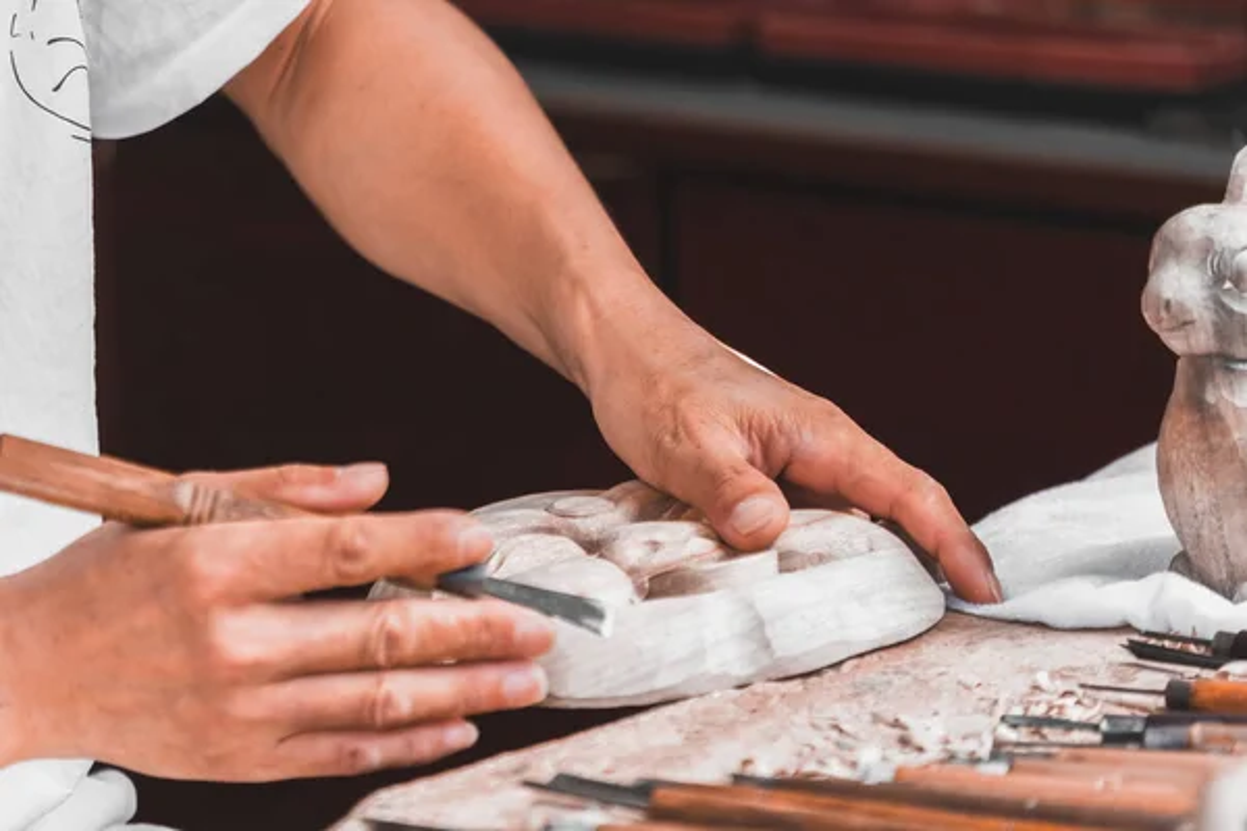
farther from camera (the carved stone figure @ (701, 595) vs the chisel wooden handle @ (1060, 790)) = carved stone figure
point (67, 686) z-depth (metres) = 1.27
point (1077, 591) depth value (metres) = 1.40
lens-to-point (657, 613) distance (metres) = 1.32
